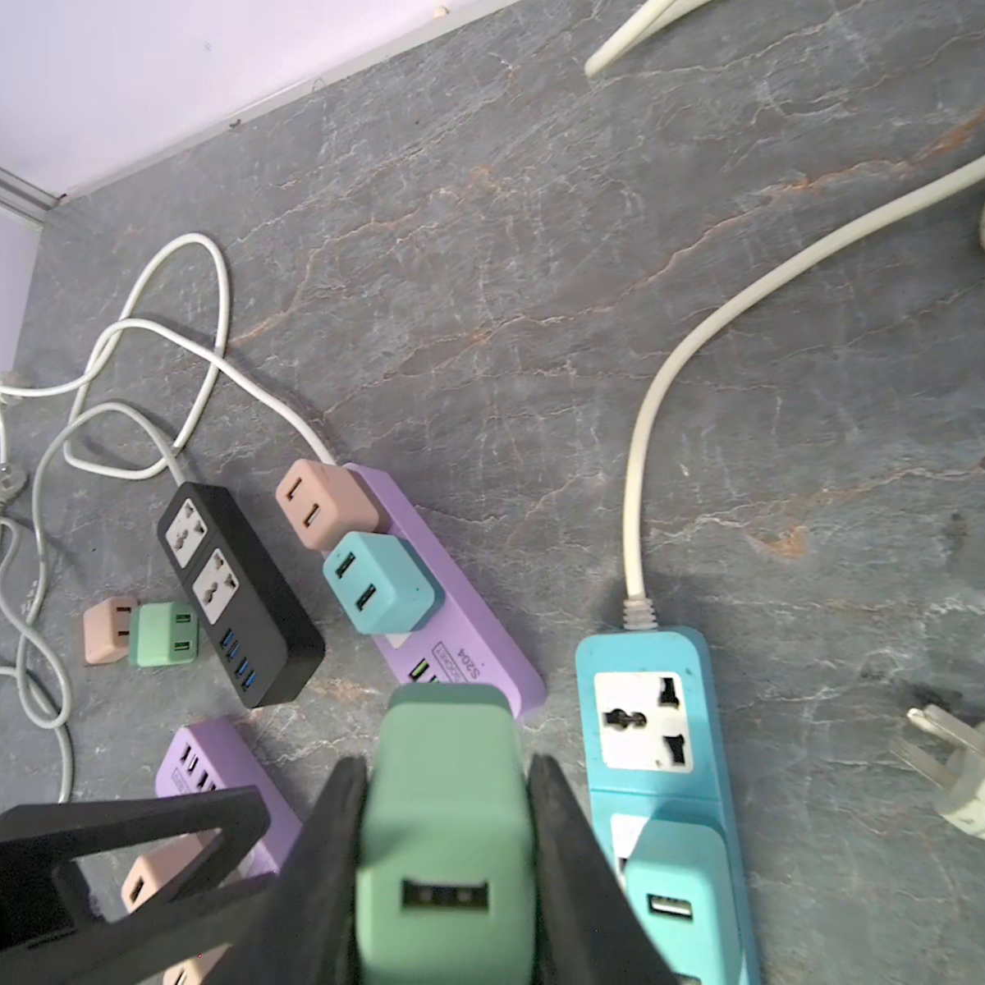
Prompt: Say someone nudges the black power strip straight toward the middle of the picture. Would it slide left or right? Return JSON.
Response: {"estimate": "right"}

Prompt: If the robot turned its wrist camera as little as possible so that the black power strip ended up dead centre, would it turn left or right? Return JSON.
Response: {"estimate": "left"}

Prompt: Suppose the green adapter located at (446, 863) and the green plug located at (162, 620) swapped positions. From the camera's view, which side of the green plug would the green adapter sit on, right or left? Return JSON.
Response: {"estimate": "left"}

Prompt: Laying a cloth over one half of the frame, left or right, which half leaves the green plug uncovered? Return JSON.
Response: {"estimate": "right"}

